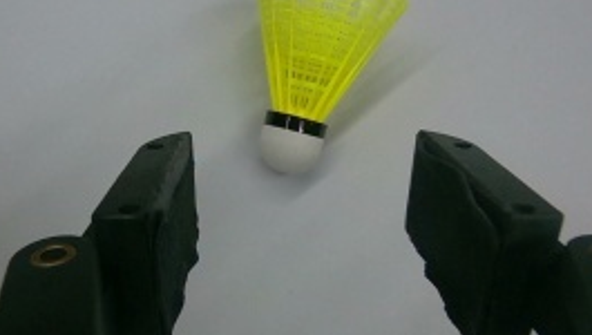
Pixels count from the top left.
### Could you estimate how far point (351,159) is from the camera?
Around 22.6 cm

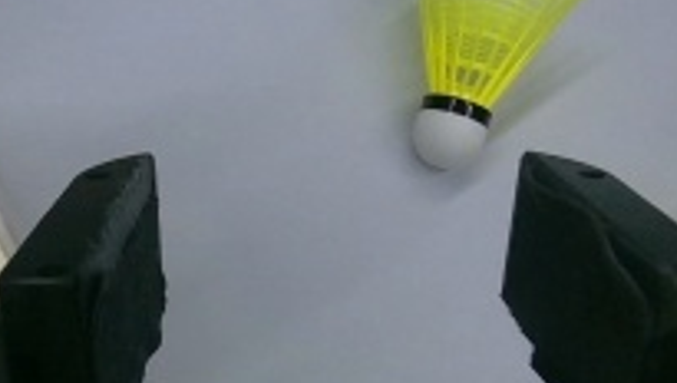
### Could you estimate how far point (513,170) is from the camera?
Around 29.2 cm

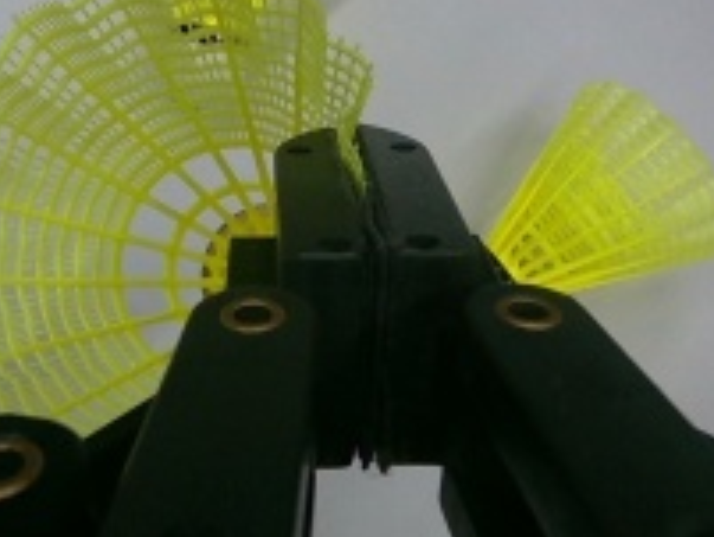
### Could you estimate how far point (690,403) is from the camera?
Around 26.0 cm

